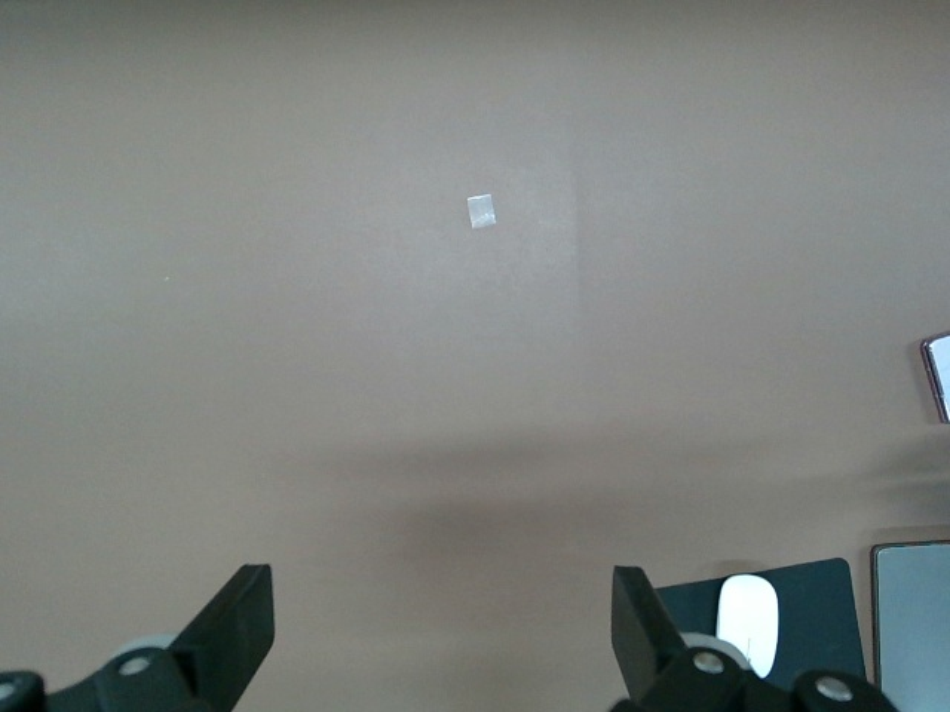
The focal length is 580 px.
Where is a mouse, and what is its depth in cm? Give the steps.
Position in the image: (747, 623)
Endpoints: (717, 622), (779, 628)
Span in pixels = √((779 − 717)² + (628 − 622)²) = 62 px
True span ≈ 6.0 cm
Depth = focal length × true span / span in pixels = 580 × 6.0 / 62 = 56.1 cm
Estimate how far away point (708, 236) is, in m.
0.546
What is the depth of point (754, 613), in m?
0.558
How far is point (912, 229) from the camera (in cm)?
53.5
